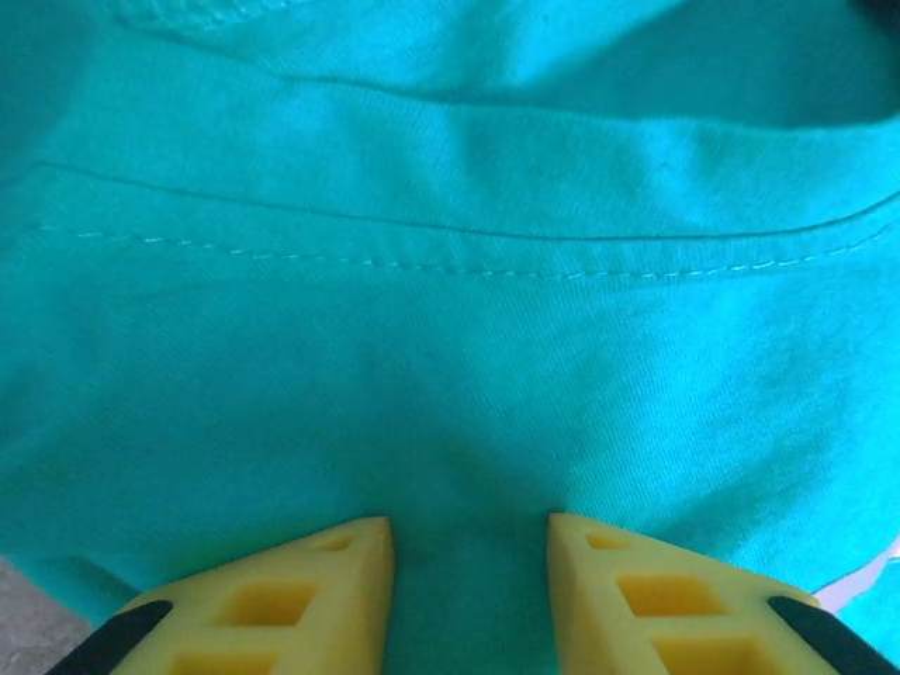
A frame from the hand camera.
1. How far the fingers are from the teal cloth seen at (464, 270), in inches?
1.8 inches
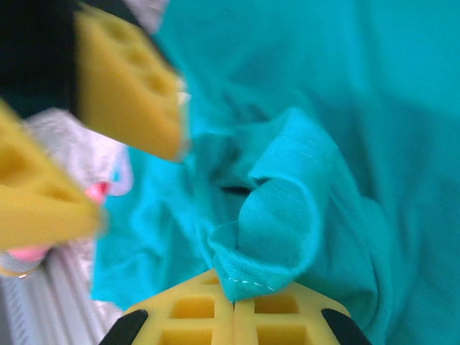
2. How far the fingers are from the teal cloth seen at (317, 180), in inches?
1.8 inches
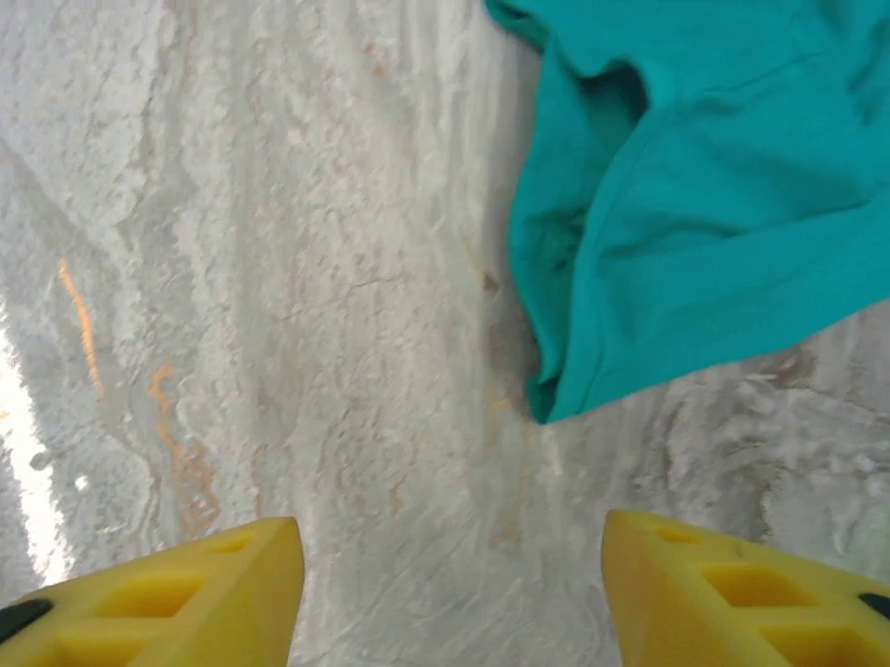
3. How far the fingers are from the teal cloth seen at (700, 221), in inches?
6.3 inches
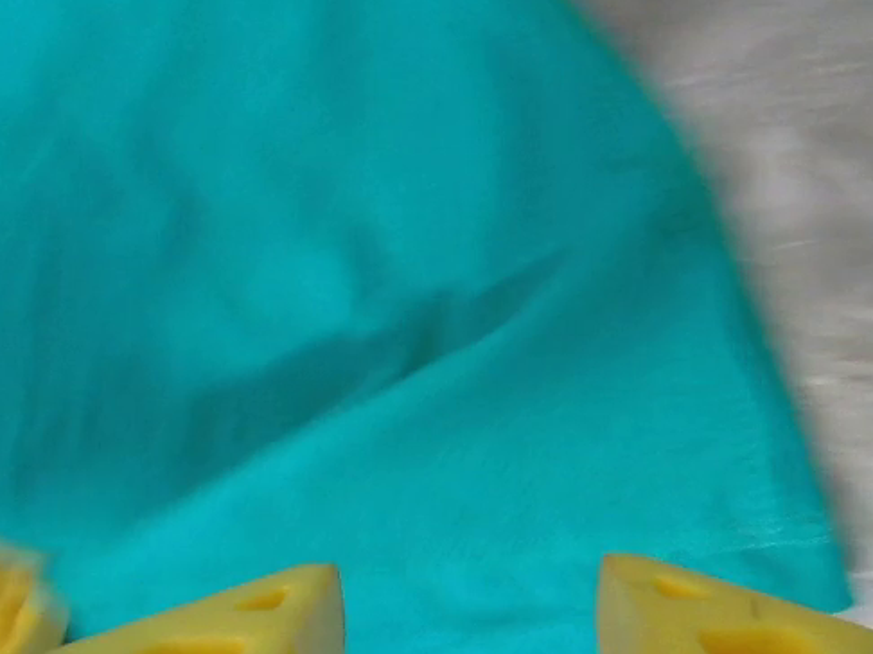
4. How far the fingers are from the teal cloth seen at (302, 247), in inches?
5.8 inches
